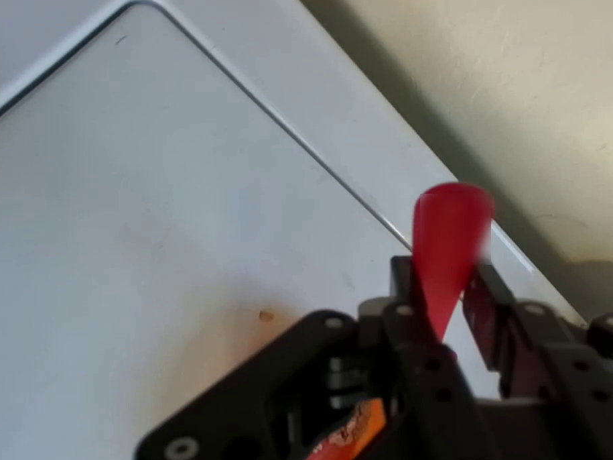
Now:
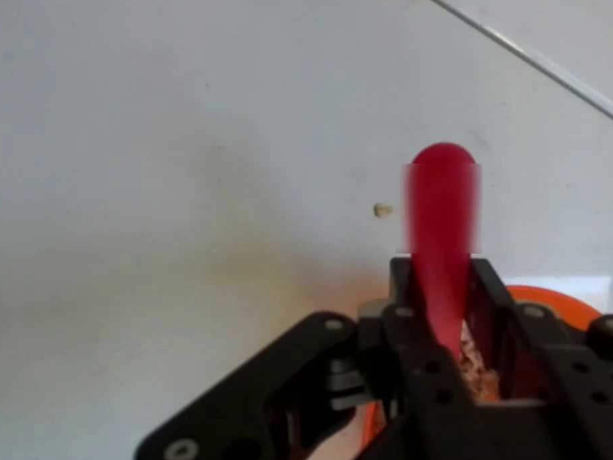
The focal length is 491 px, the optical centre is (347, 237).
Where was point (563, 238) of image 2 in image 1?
hidden
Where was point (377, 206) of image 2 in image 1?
[262, 311]
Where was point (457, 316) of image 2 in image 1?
moved
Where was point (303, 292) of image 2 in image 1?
[192, 362]
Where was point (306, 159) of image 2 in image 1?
[221, 268]
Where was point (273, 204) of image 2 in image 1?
[188, 294]
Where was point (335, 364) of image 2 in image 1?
on the gripper
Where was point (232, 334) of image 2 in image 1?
[130, 382]
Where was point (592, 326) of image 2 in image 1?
on the gripper
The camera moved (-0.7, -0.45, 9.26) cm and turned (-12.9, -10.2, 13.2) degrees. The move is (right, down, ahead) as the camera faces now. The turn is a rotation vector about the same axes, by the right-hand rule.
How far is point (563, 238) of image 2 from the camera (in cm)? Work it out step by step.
Same point in image 1: hidden, so can't triangulate
Depth by eye: about 26.8 cm
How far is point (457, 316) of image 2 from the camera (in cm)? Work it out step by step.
Same point in image 1: it moved, so can't triangulate
Depth by eye: about 16.1 cm
